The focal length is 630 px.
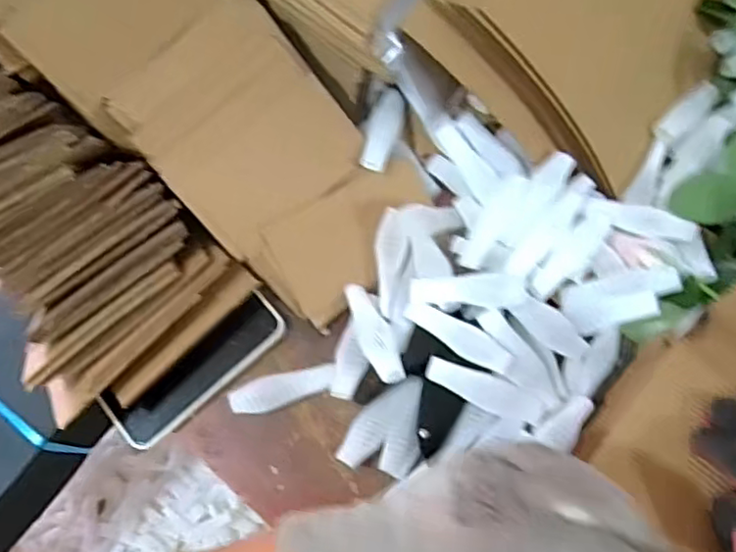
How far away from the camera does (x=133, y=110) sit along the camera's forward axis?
505 mm

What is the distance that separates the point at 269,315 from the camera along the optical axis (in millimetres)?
519

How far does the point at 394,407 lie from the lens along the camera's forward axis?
481mm

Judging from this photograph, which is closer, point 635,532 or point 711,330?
point 635,532

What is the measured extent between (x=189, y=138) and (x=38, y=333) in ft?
0.611

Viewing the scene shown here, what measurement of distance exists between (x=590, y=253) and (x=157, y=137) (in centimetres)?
35.0

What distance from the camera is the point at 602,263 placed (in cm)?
50.1

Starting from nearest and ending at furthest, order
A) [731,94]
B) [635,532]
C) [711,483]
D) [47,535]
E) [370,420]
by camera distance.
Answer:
1. [635,532]
2. [711,483]
3. [370,420]
4. [731,94]
5. [47,535]

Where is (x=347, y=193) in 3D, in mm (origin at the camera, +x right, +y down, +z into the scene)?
(-17, -67, 516)

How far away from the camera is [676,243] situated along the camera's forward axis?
0.489 meters

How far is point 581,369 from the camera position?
1.567ft

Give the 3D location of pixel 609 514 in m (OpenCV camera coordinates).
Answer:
(0.100, 0.099, 0.255)

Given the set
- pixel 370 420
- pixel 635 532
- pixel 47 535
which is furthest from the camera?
pixel 47 535

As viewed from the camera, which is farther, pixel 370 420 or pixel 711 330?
pixel 370 420

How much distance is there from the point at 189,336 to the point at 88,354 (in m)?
0.074

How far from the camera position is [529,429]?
18.37 inches

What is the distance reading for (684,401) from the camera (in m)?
0.367

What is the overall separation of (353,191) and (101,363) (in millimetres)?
236

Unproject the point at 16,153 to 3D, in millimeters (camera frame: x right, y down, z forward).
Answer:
(-278, -97, 507)

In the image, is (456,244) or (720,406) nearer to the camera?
(720,406)

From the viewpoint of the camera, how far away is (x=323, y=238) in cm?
51.4

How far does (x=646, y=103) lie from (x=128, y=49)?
427 mm

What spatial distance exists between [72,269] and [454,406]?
0.309 m
